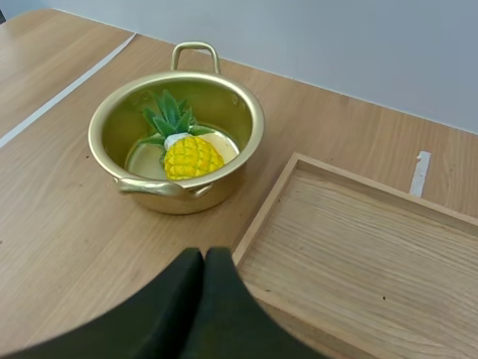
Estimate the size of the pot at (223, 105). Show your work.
Actual span: about 15.9 cm
Edges: (137, 79), (228, 197)
Apparent span = sqrt((228 - 137)^2 + (197 - 79)^2) = 149 px
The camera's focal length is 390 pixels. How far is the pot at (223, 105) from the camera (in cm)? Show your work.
Depth = focal length * actual span / apparent span = 390 * 15.9 / 149 = 41.6 cm
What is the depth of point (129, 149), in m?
0.427
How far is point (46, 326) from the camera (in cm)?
31.3
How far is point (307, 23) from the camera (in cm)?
47.3
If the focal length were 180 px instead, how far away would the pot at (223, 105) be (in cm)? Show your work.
Depth = focal length * actual span / apparent span = 180 * 15.9 / 149 = 19.2 cm
